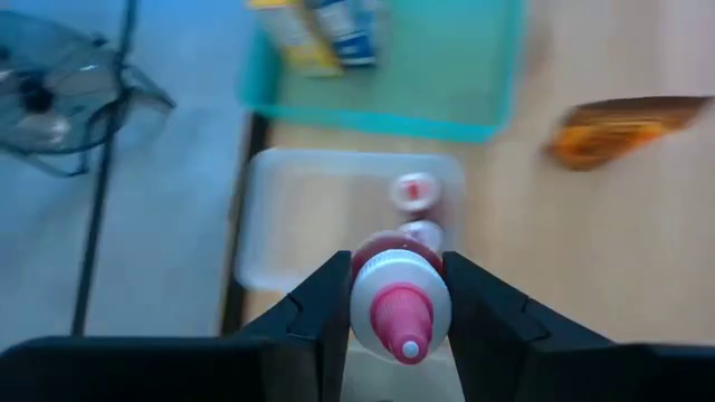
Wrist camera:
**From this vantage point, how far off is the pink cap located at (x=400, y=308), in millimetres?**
83 millimetres

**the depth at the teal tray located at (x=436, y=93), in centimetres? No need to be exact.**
37 centimetres

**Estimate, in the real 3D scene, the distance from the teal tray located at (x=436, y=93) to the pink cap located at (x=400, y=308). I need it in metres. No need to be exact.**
0.32 metres

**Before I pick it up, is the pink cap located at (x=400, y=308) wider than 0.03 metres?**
nope

